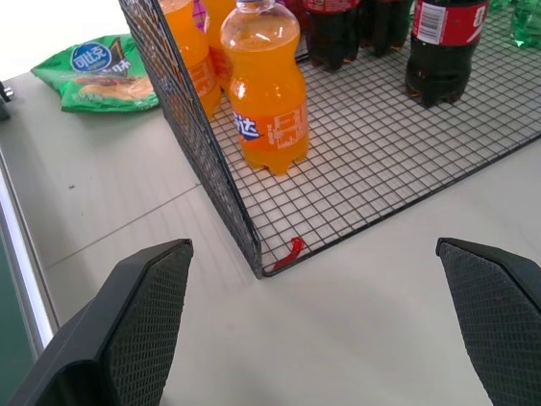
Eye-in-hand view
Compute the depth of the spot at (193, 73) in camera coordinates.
366 mm.

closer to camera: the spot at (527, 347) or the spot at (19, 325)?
The spot at (527, 347).

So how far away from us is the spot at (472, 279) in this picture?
86 mm.

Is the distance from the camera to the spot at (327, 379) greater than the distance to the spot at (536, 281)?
Yep.

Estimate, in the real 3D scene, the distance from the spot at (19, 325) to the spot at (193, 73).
262 mm.

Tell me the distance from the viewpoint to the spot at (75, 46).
514 mm.

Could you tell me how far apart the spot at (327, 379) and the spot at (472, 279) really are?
156 mm.

